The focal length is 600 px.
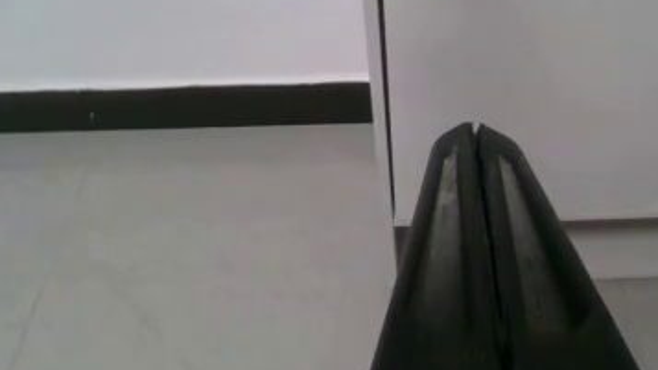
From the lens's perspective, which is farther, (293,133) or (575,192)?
(293,133)

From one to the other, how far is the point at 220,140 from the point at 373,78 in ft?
1.113

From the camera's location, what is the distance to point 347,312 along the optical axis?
1.728 ft

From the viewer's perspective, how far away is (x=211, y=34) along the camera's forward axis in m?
0.569

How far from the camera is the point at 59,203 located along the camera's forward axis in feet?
2.040

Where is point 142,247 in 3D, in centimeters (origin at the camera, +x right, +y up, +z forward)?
(-16.8, -5.7, 58.4)

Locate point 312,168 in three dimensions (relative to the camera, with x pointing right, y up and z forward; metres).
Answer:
(-0.015, 0.017, 0.610)

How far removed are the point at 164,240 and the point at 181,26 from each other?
19.6 centimetres

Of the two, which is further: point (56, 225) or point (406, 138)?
point (56, 225)

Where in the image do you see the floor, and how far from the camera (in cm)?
(115, 313), 55.2 cm

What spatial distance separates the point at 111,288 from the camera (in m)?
0.566

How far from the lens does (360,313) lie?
1.720ft

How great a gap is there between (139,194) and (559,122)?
0.419 m

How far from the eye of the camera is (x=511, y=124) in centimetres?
35.6

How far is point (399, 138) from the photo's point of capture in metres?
0.368

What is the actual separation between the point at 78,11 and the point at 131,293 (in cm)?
25.2

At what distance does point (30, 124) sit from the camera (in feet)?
2.151
